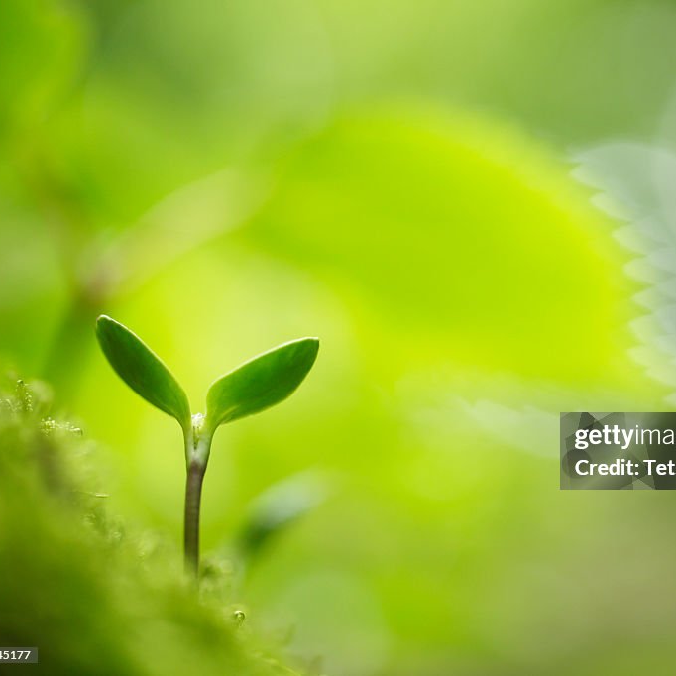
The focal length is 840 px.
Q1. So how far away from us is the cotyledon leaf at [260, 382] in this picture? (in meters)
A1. 0.090 meters

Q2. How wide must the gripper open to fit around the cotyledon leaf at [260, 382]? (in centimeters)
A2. 0.5 centimeters

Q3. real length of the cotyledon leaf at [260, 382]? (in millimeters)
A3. 14 millimeters

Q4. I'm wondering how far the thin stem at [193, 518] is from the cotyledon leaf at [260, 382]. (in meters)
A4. 0.016 meters

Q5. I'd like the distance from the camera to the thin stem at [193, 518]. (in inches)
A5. 3.5 inches

